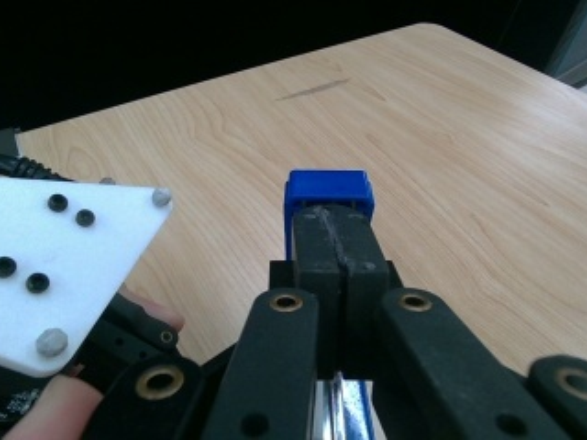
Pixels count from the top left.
Could you estimate how far the surface at column 582, row 41 is from the camera?
Options: 55.5 in | 25.9 in
Answer:
55.5 in
Work out how far the surface at column 586, row 279 is from the camera's viewpoint.
Options: 5.2 in | 1.4 in | 10.0 in | 2.8 in
Answer:
10.0 in
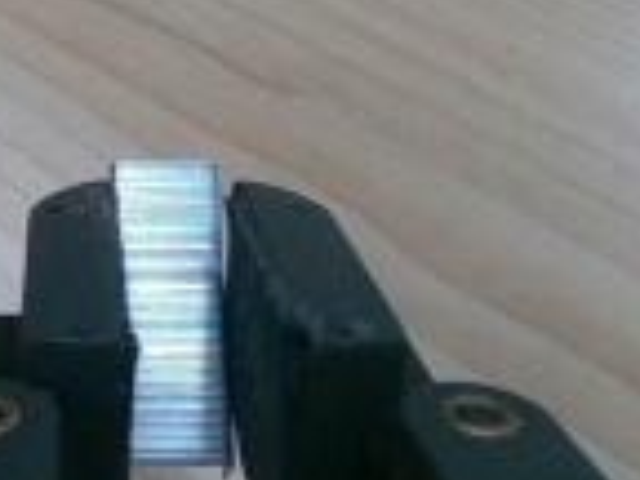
Could you estimate how far the surface at column 282, row 117 is from the camera?
Options: 15.1 in | 7.1 in | 3.3 in
Answer:
7.1 in
Work out how far the surface at column 620, row 251 is from the camera's viewpoint.
Options: 3.2 in | 6.9 in | 10.1 in | 4.7 in
Answer:
6.9 in
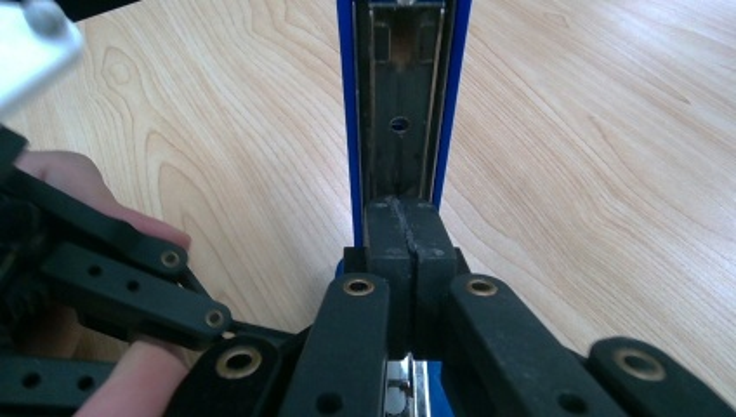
Could you estimate how far the surface at column 301, row 66 is from the camera?
Options: 9.9 in | 5.8 in
Answer:
9.9 in
Work out how far the surface at column 101, row 115 is from the camera's viewpoint.
Options: 9.2 in | 42.4 in | 19.8 in
Answer:
9.2 in
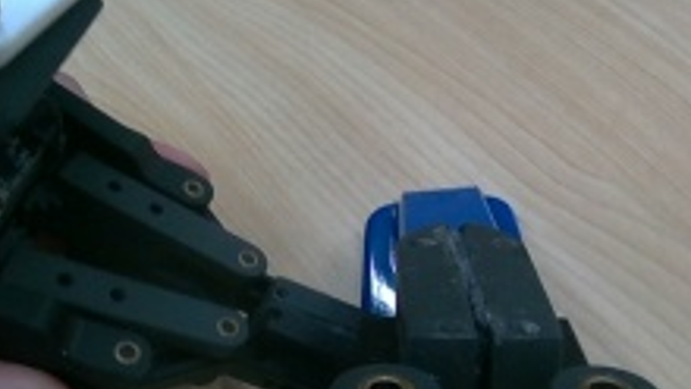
Could you estimate how far the surface at column 529, row 230 is from the camera?
Options: 8.7 in | 2.1 in | 17.9 in | 4.2 in
Answer:
8.7 in
Work out how far the surface at column 548, row 86 is from the camera's viewpoint.
Options: 5.6 in | 10.6 in | 2.9 in | 1.5 in
Answer:
10.6 in
